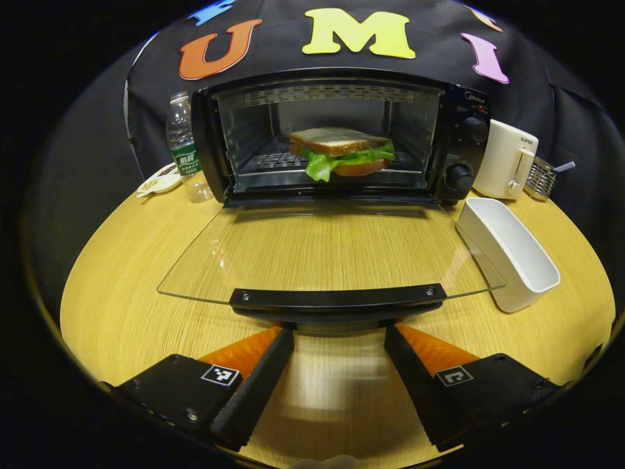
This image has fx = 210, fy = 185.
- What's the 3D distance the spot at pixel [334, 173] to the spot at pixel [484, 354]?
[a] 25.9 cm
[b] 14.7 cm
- [a]
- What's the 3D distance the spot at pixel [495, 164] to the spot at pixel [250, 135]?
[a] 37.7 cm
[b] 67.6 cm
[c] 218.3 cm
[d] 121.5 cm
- [a]
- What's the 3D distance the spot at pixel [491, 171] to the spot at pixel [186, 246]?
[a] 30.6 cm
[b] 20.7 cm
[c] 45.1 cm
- [c]
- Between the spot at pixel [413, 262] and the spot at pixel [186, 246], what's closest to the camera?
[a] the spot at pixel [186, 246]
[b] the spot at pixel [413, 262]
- [b]
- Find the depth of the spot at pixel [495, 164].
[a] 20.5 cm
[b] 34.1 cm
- [a]
